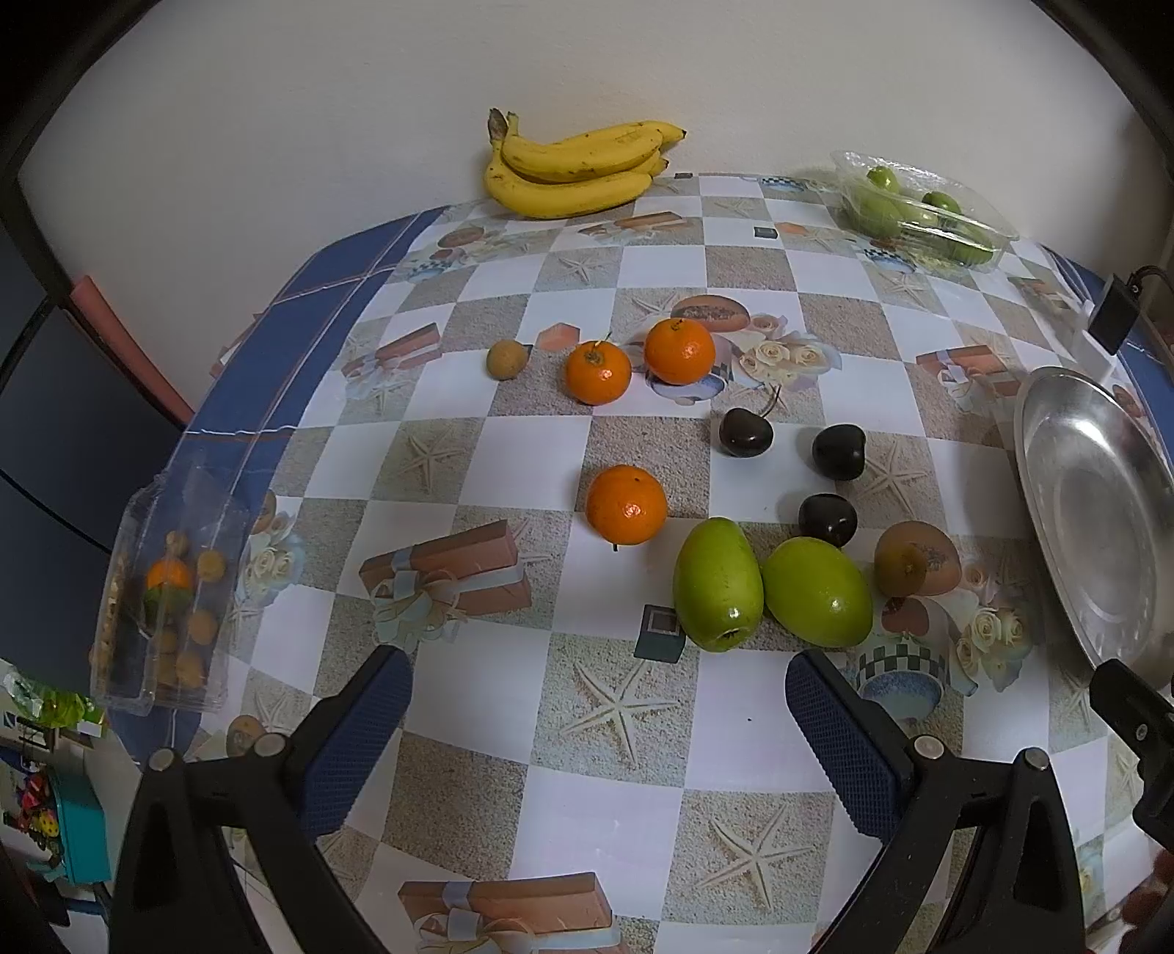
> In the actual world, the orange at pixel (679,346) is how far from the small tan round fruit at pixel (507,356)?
roughly 0.105 m
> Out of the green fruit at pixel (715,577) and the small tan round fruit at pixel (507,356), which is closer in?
the green fruit
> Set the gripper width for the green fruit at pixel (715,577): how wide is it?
roughly 0.035 m
